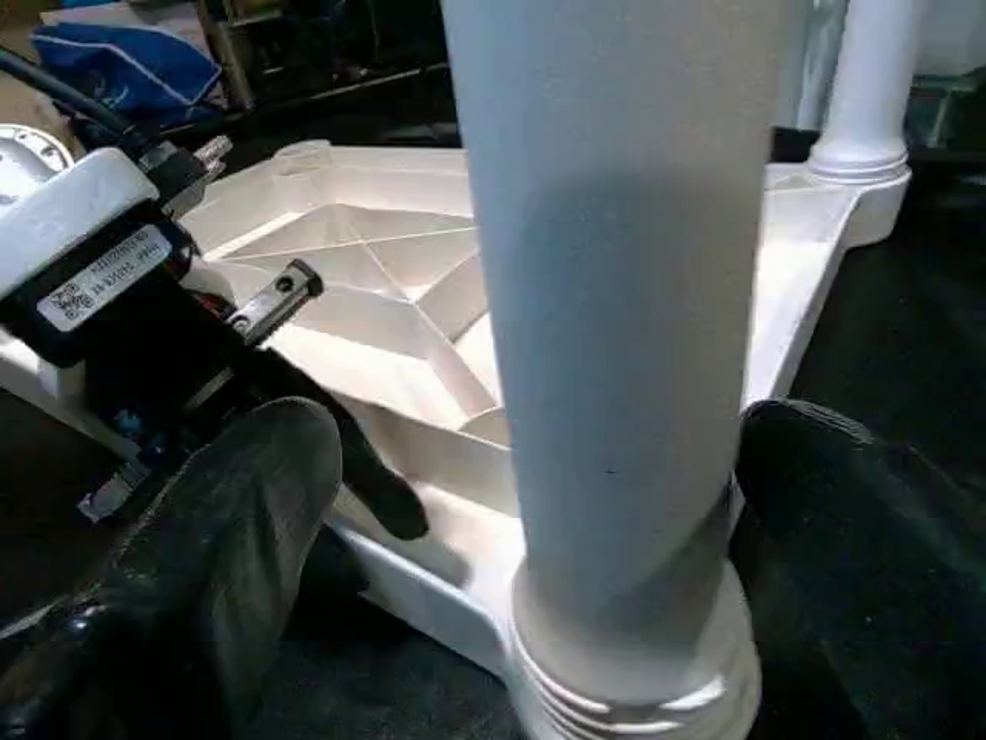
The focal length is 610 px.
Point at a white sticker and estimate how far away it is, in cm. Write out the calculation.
Location: (94, 282)
Endpoints: (47, 322), (164, 236)
Size in pixels = sqrt((164 - 47)**2 + (322 - 236)**2) = 145 px
Physical size ~ 4.2 cm
Depth = focal length * physical size / size in pixels = 610 * 4.2 / 145 = 17.7 cm
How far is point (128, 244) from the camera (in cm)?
18.6
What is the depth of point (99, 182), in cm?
17.8
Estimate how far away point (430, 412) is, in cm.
30.1
